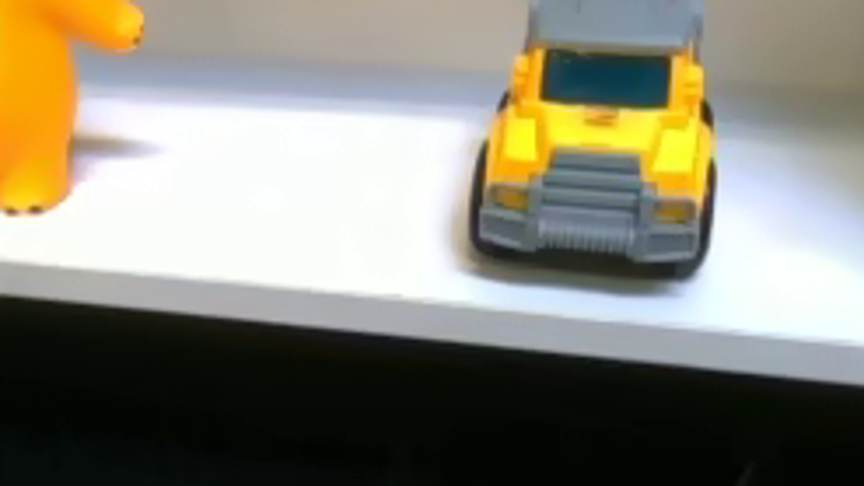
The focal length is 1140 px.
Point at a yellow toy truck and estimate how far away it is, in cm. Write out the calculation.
Pixel: (599, 176)
Edge pixels: (505, 98), (710, 118)
Size in pixels = √((710 − 505)² + (118 − 98)²) = 206 px
Real size ≈ 5.2 cm
Depth = focal length × real size / size in pixels = 1140 × 5.2 / 206 = 28.8 cm
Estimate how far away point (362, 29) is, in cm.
46.5
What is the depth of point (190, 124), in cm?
41.9
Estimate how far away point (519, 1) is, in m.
0.443
